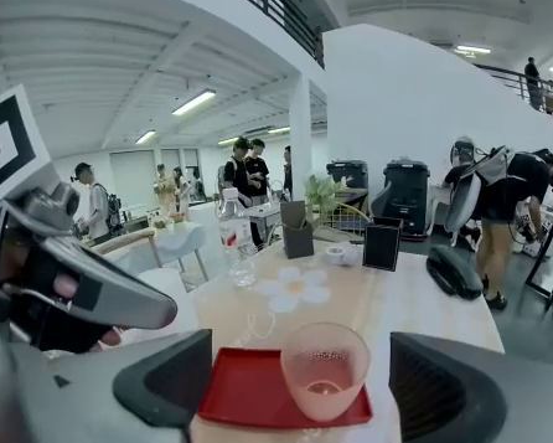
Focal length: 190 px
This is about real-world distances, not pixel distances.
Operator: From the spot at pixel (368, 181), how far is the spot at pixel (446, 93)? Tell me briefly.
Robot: Estimated: 1.93 metres.
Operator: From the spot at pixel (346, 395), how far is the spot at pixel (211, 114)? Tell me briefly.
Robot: Estimated: 4.68 metres.
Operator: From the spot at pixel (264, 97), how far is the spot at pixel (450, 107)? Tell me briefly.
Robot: Estimated: 3.20 metres.
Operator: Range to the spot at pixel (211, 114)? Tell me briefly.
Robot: Looks like 3.80 metres.
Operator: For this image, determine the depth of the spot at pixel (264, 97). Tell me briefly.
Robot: The camera is 3.31 metres from the spot at pixel (264, 97).
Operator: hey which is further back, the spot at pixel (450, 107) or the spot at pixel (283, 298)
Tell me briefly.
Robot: The spot at pixel (450, 107) is deeper.
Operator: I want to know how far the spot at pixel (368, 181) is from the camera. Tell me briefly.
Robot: That's 2.73 metres.
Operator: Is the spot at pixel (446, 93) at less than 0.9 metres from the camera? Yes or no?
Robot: no
